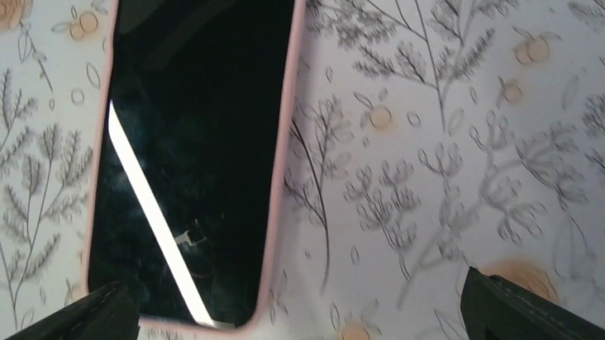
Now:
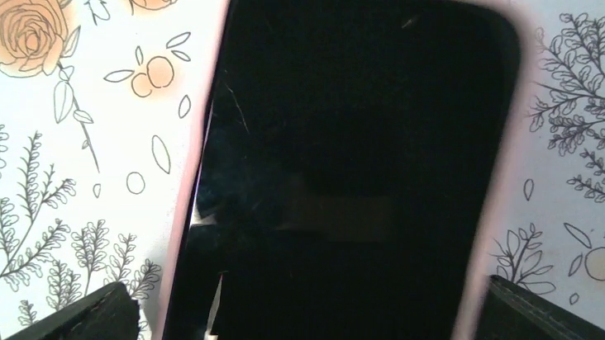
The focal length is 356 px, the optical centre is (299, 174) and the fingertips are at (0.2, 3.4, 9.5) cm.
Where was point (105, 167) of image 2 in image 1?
[56, 88]
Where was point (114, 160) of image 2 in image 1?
[62, 83]
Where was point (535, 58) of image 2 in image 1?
out of view
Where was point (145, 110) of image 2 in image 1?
[81, 48]
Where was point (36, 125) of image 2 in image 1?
[7, 65]
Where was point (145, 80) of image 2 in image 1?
[79, 28]
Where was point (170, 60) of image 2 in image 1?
[95, 14]
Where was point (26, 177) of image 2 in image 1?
[3, 101]
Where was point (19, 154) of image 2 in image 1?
out of view
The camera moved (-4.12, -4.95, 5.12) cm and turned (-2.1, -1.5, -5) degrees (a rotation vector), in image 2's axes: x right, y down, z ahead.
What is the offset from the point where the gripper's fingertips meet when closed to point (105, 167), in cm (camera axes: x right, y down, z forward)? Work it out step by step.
Same point in image 1: (56, 88)
Lens distortion: small
With the camera's turn undone = (56, 88) rotated by (2.1, 1.5, 5) degrees = (76, 55)
Shift in y = 55 - 167 = -112 px
Pixels from centre = 55 - 174 = -119 px
Depth = (focal length · move down - pixels from centre · move ahead) / shift = (356 · (-4.95) - (-119) · 5.12) / (-112) = (-1762.2 - (-609.28)) / (-112) = -1152.92 / (-112) = 10.3 cm
Right of the camera = (x - centre x) · depth / focal length = (105 - 299) · 10.3 / 356 = -5.6 cm
Down from the camera = (y - centre y) · depth / focal length = (167 - 174) · 10.3 / 356 = -0.2 cm
Offset = (right, down, depth) - fingertips = (-5.6, -0.2, 10.3) - (0.2, 3.4, 9.5) = (-5.8, -3.6, 0.8) cm
Would closing now pinch that exact spot? no
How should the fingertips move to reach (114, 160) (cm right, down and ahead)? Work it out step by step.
Same point in image 1: (62, 83)
Lens distortion: small
With the camera's turn undone = (62, 83) rotated by (2.1, 1.5, 5) degrees = (82, 51)
Shift in y = 51 - 160 = -109 px
Pixels from centre = 51 - 174 = -123 px
Depth = (focal length · move down - pixels from centre · move ahead) / shift = (356 · (-4.95) - (-123) · 5.12) / (-109) = (-1762.2 - (-629.76)) / (-109) = -1132.44 / (-109) = 10.4 cm
Right of the camera = (x - centre x) · depth / focal length = (114 - 299) · 10.4 / 356 = -5.4 cm
Down from the camera = (y - centre y) · depth / focal length = (160 - 174) · 10.4 / 356 = -0.4 cm
Offset = (right, down, depth) - fingertips = (-5.4, -0.4, 10.4) - (0.2, 3.4, 9.5) = (-5.6, -3.8, 0.9) cm
Would closing now pinch that exact spot? no
